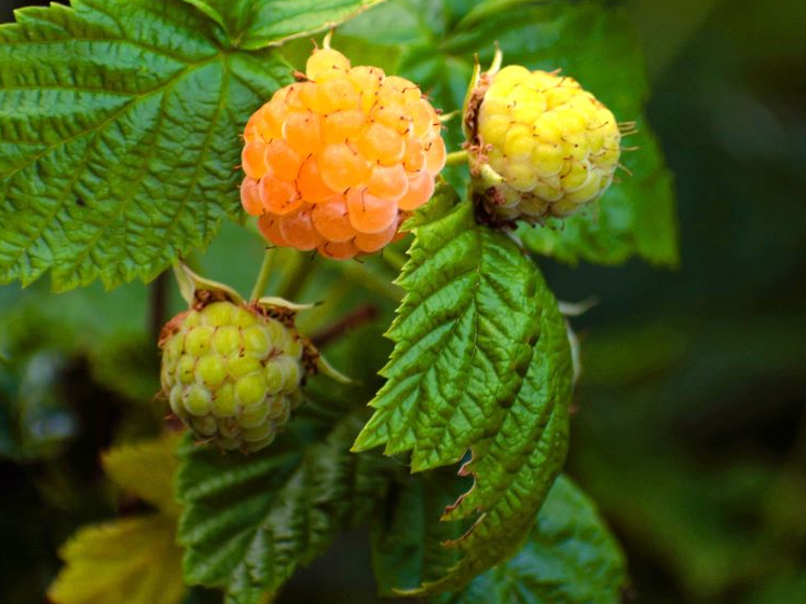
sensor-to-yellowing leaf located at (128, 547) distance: 17.9 centimetres.
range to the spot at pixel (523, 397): 15.8 centimetres.
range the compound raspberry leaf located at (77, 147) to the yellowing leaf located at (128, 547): 4.5 centimetres.
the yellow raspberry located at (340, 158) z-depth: 14.9 centimetres.
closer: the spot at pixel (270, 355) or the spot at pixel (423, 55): The spot at pixel (270, 355).
